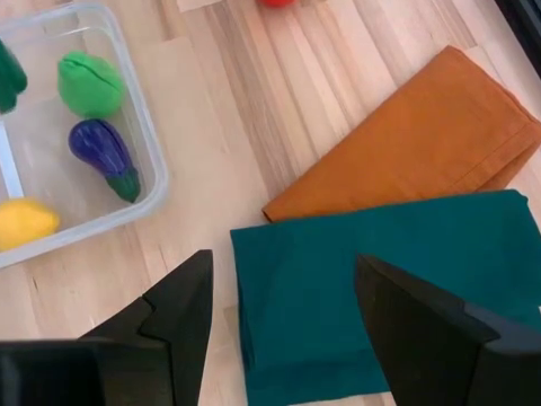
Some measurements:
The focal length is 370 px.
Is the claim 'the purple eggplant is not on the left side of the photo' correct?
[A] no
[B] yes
[A]
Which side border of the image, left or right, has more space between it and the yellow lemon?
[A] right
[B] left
[A]
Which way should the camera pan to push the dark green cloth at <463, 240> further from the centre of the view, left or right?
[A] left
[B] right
[A]
